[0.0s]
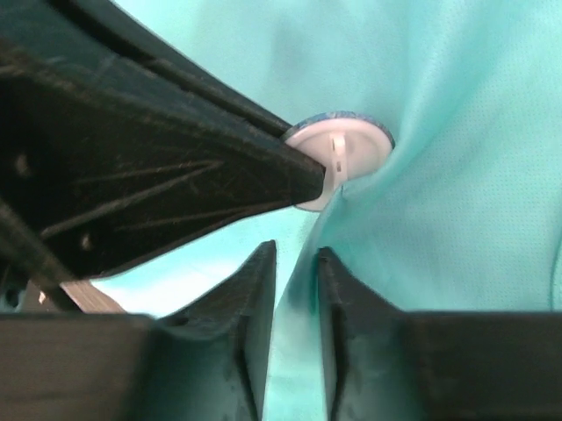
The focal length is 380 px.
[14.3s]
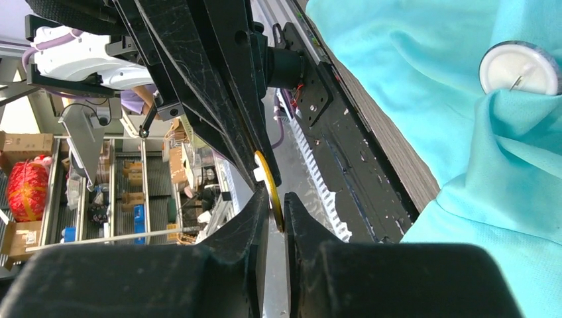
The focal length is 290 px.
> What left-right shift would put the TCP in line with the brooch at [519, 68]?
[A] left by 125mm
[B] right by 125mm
B
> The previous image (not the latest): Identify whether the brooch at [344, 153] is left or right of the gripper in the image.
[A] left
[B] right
B
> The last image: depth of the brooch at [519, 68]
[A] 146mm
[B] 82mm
A
